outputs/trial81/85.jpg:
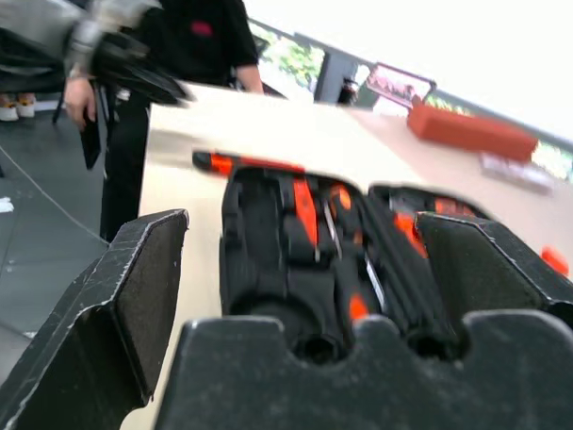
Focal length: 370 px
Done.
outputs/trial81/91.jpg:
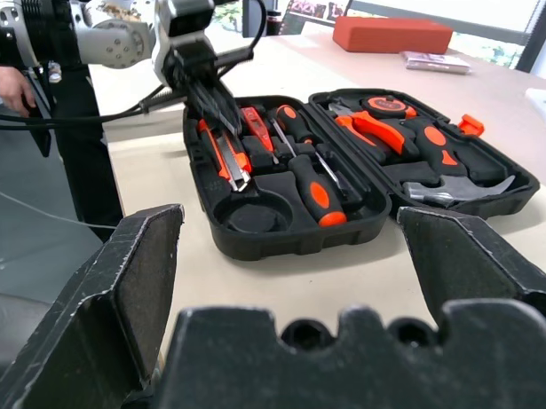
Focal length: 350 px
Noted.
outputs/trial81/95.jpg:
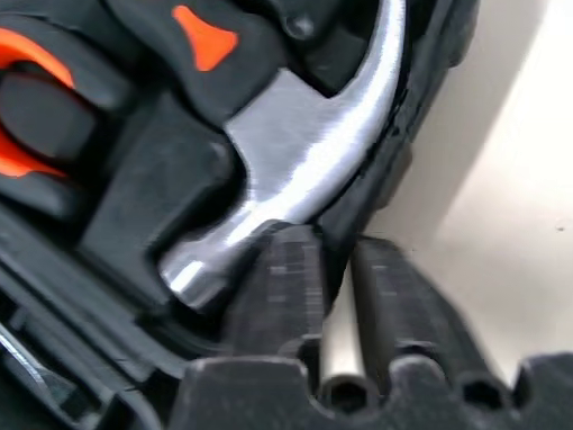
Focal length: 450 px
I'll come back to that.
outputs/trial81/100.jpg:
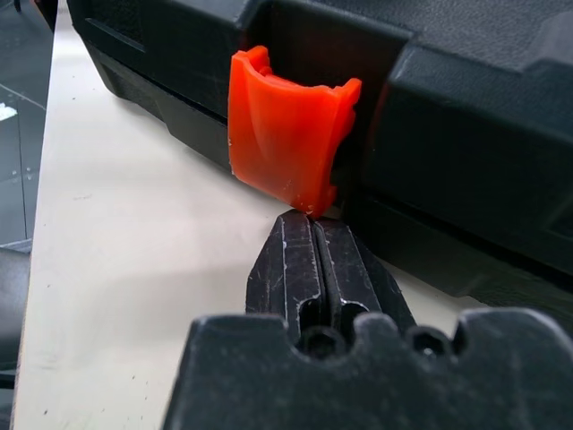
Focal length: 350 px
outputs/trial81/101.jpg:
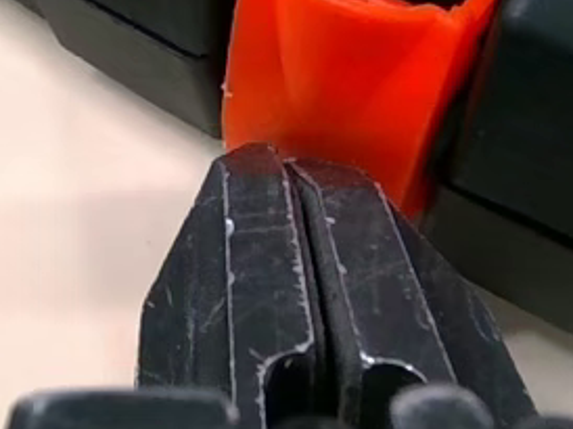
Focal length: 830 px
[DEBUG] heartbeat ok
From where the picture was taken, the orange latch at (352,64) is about 9.4 centimetres away.
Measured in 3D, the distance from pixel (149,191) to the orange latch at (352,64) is 5.5 centimetres.
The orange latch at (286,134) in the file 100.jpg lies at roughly 7.2 centimetres from the camera.
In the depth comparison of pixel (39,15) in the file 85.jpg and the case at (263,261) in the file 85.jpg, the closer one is the case at (263,261) in the file 85.jpg.
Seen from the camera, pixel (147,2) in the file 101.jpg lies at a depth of 11.6 centimetres.
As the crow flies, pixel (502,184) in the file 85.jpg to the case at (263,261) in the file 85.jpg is 52.2 centimetres.
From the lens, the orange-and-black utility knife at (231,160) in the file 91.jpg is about 30.9 centimetres away.
